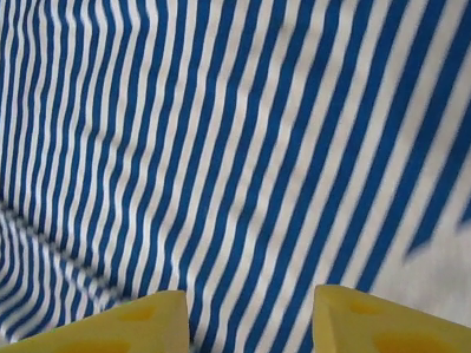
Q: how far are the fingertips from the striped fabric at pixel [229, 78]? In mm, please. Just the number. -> 90
